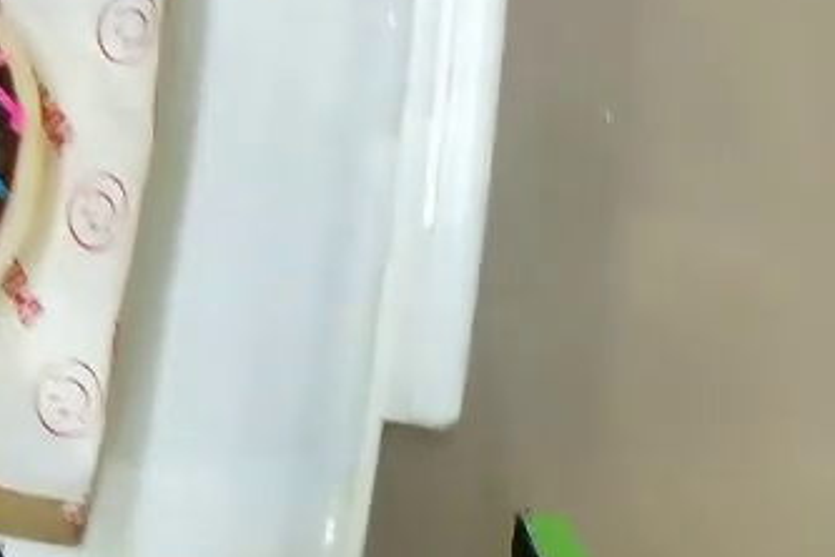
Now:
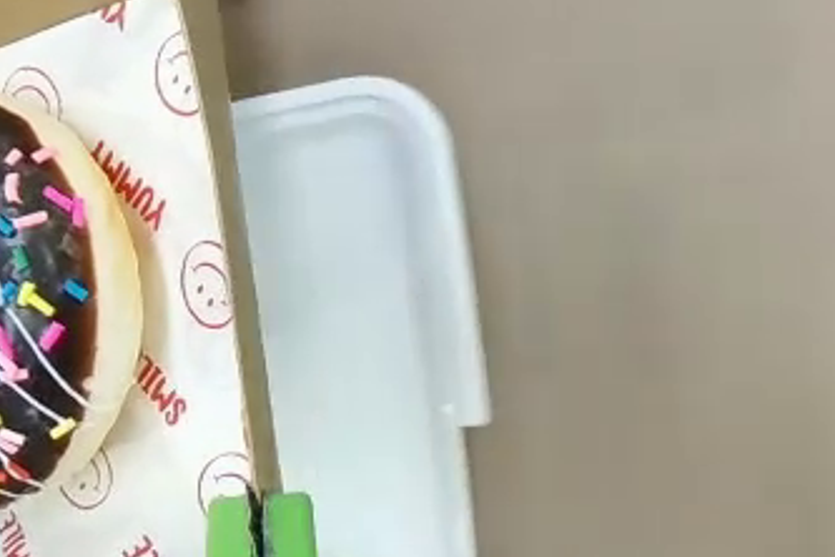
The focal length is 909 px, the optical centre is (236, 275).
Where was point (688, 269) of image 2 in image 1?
out of view
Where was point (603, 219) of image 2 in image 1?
[776, 49]
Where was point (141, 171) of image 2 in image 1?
moved
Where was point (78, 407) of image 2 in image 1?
moved
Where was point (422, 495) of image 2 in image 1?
[252, 550]
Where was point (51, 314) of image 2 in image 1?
moved
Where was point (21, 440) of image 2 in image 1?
moved
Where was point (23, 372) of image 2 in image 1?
moved
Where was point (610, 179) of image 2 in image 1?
out of view
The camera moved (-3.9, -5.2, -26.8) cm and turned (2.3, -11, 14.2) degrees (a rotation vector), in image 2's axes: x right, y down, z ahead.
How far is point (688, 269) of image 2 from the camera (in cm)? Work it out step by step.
Match in image 1: out of view, so can't triangulate
Depth by eye: about 41.3 cm
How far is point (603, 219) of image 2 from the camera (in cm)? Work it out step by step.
Match in image 1: (776, 49)
Lens distortion: too large to triangulate
Depth by eye: about 42.8 cm
